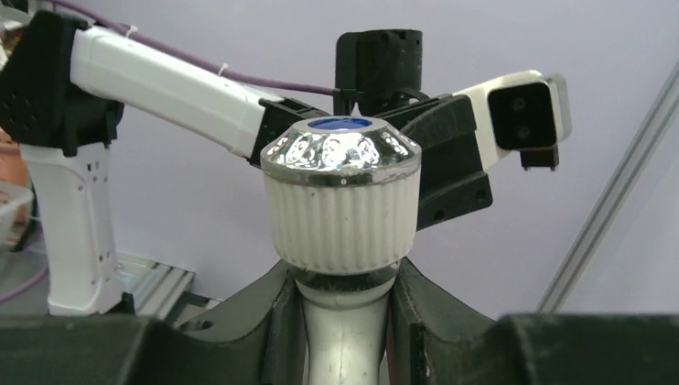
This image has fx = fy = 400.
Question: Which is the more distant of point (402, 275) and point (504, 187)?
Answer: point (504, 187)

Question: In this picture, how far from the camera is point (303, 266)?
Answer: about 102 millimeters

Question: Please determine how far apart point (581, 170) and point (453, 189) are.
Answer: about 600 millimeters

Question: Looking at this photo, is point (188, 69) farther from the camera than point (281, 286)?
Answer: yes

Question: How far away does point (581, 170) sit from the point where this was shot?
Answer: about 705 millimeters

